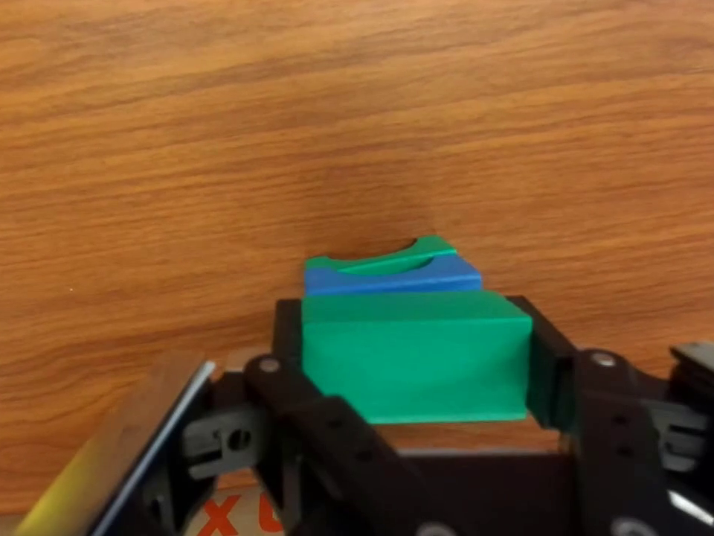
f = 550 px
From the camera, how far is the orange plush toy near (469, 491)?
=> This photo doesn't show any orange plush toy.
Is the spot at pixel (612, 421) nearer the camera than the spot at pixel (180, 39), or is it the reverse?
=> It looks like the spot at pixel (612, 421) is nearer.
